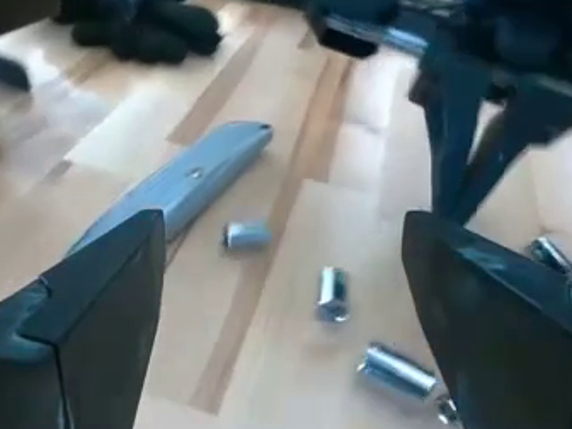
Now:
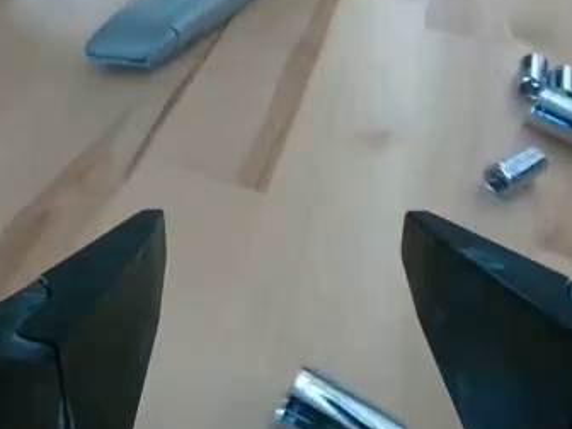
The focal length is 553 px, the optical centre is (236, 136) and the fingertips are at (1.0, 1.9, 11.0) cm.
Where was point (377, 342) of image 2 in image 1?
out of view
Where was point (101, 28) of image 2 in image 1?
[83, 235]
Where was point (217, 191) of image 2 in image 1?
[172, 415]
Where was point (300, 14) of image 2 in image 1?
[260, 211]
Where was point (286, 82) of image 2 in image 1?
[241, 296]
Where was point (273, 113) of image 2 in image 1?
[226, 329]
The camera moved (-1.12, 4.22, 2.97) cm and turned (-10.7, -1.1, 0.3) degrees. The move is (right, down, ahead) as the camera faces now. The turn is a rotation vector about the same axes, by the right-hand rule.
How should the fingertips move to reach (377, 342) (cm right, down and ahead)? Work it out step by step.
Same point in image 1: out of view, so can't triangulate
Estimated depth ≈ 14.5 cm
Right of the camera = (x - centre x) * depth / focal length = (377 - 236) * 14.5 / 553 = 3.7 cm
Down from the camera = (y - centre y) * depth / focal length = (342 - 136) * 14.5 / 553 = 5.4 cm
Offset = (right, down, depth) - fingertips = (3.7, 5.4, 14.5) - (1.0, 1.9, 11.0) = (2.7, 3.5, 3.5) cm
Would the fingertips close on that exact spot? no
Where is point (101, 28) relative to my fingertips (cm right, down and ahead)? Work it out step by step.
Same point in image 1: (83, 235)
Lens distortion: small
Corrected for the turn = (83, 235) rotated by (10.7, 1.1, -0.3) degrees = (97, 131)
Shift in y = 131 - 28 = 103 px
Pixels from centre = 131 - 136 = -5 px
Depth = (focal length * move down - pixels from centre * move ahead) / shift = (553 * 4.22 - (-5) * 2.97) / 103 = (2333.66 - (-14.85)) / 103 = 2348.51 / 103 = 22.8 cm
Right of the camera = (x - centre x) * depth / focal length = (101 - 236) * 22.8 / 553 = -5.6 cm
Down from the camera = (y - centre y) * depth / focal length = (28 - 136) * 22.8 / 553 = -4.5 cm
Offset = (right, down, depth) - fingertips = (-5.6, -4.5, 22.8) - (1.0, 1.9, 11.0) = (-6.6, -6.4, 11.8) cm
Would the fingertips close on that exact spot? no
